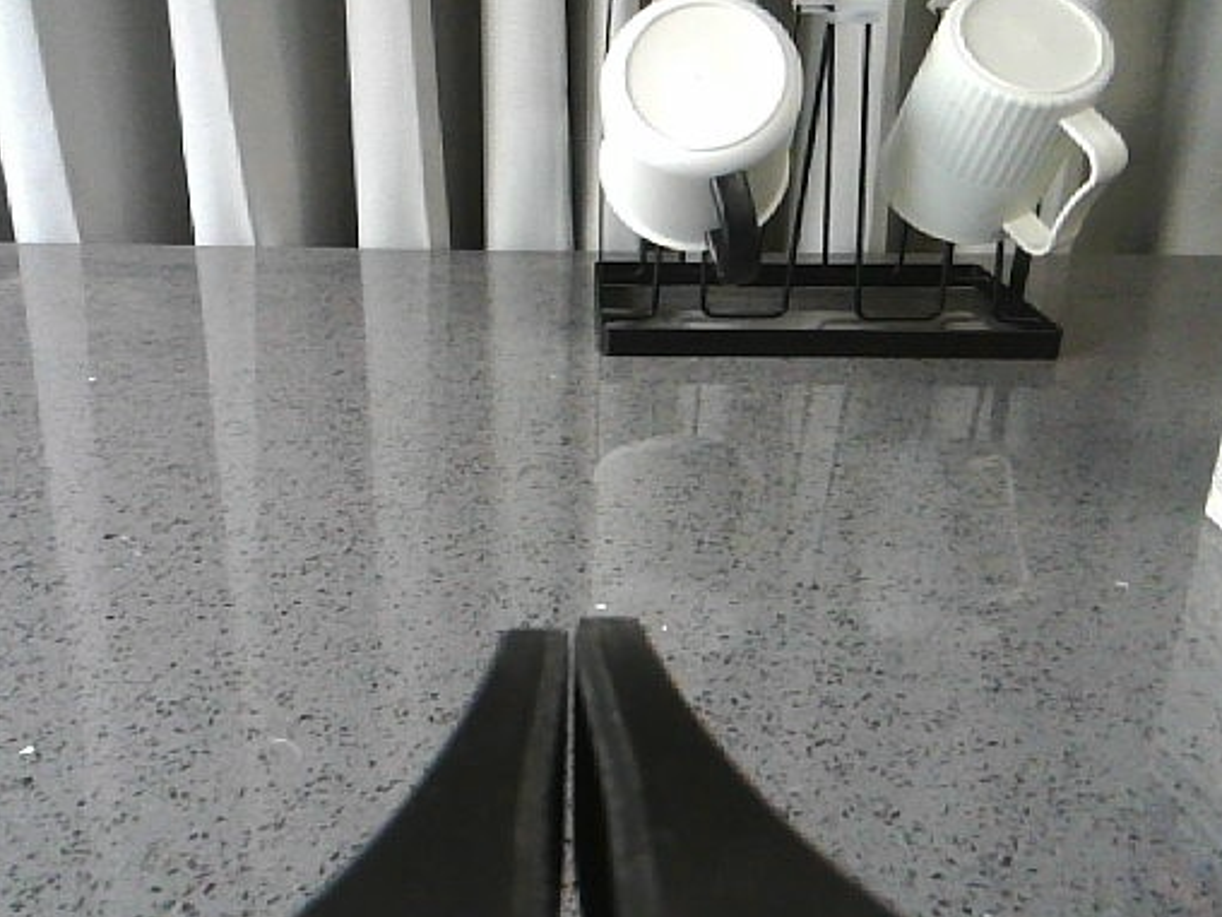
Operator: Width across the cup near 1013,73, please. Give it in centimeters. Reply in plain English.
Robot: The true width of the cup near 1013,73 is 9.8 cm.
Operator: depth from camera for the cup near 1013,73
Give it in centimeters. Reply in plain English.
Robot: Looking through the camera, the cup near 1013,73 is about 50.6 cm away.
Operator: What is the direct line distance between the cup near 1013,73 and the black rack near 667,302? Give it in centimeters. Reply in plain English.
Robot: As the crow flies, the cup near 1013,73 to the black rack near 667,302 is 21.8 cm.
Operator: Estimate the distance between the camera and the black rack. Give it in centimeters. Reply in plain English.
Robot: The black rack sits 65.3 cm from the camera.
